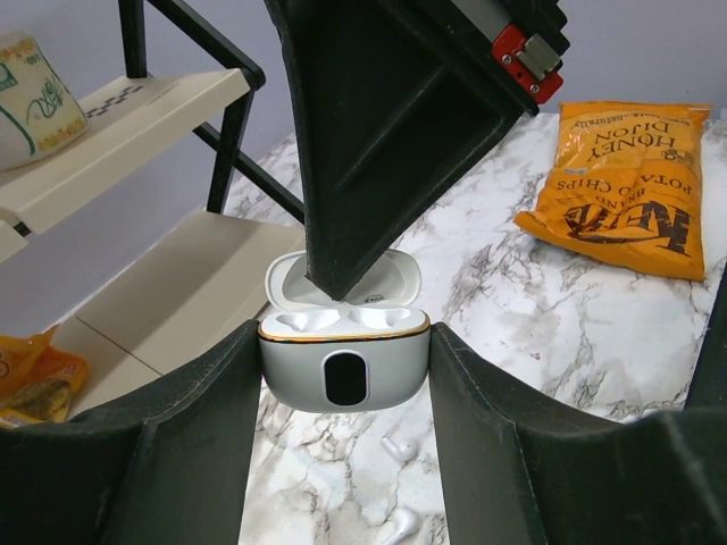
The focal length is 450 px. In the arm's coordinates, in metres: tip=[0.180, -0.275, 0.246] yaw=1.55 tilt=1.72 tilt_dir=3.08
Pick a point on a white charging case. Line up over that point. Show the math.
White charging case: at (352, 354)
Spot straight below the gripper: (347, 333)
Gap right in the image ≈ 0.005 m
Gap up in the image ≈ -0.017 m
Image right, in the arm's axes = (cos(yaw), sin(yaw)) = (cos(1.55), sin(1.55)) = (0.021, 1.000)
Image up, in the arm's axes = (-sin(yaw), cos(yaw)) = (-1.000, 0.021)
Move = gap right · image right + gap up · image up = 0.005 · (0.021, 1.000) + (-0.017) · (-1.000, 0.021) = (0.017, 0.005) m
New position = tip + move = (0.180, -0.275) + (0.017, 0.005) = (0.197, -0.270) m
Length of the move = √(0.017² + 0.005²) = 0.018 m
Lined up to begin with (within 0.02 m)? 0.018 < 0.02, so yes
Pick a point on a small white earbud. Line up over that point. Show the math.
Small white earbud: at (402, 451)
Spot straight below the gripper: (347, 333)
Gap right in the image ≈ -0.028 m, ignoring height (the point only appears right of the landing spot because of the viewpoint)
Gap up in the image ≈ 0.075 m, ignoring height (the point only appears below the landing spot because of the viewpoint)
Image right, in the arm's axes = (cos(yaw), sin(yaw)) = (cos(1.55), sin(1.55)) = (0.021, 1.000)
Image up, in the arm's axes = (-sin(yaw), cos(yaw)) = (-1.000, 0.021)
Move = gap right · image right + gap up · image up = -0.028 · (0.021, 1.000) + 0.075 · (-1.000, 0.021) = (-0.076, -0.026) m
New position = tip + move = (0.180, -0.275) + (-0.076, -0.026) = (0.104, -0.301) m
Length of the move = √((-0.076)² + (-0.026)²) = 0.080 m
Lined up to begin with (within 0.02 m)? 0.080 ≥ 0.02, so no
